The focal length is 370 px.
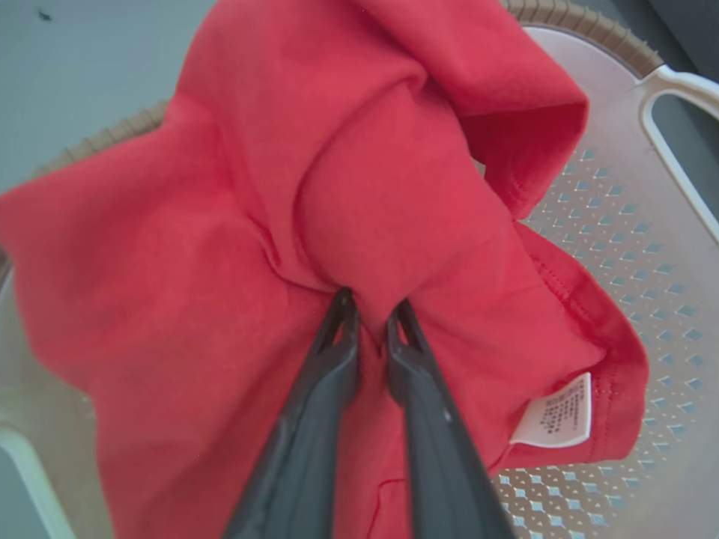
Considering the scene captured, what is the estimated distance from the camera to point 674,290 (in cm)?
17.7

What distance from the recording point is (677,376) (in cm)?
17.1

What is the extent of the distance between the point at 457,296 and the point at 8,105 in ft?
1.129

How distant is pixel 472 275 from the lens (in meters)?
0.109

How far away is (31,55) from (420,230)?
0.346 m

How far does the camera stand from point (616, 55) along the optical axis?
6.27 inches

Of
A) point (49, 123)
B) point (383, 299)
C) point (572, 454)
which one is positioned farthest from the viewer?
point (49, 123)

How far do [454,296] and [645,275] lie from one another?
0.489 feet

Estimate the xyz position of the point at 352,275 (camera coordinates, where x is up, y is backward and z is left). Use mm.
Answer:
(-2, -95, 2)

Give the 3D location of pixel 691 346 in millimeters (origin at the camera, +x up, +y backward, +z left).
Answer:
(-39, -170, -169)

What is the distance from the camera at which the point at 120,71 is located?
0.274 meters

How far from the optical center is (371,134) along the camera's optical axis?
0.091m

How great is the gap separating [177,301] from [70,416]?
3.38 inches

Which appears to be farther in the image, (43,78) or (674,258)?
(43,78)

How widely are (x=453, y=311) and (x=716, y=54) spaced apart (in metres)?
0.360

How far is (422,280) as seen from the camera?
0.101m

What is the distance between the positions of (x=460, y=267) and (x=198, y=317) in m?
0.075

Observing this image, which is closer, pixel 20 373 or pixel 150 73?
pixel 20 373

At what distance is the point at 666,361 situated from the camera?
178 millimetres

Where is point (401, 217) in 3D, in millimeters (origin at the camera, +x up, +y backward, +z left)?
(14, -97, -12)

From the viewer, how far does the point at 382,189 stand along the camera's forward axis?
3.69 inches

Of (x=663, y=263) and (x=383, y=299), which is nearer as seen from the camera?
(x=383, y=299)

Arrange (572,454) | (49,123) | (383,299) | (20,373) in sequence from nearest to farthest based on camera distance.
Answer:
(383,299), (20,373), (572,454), (49,123)
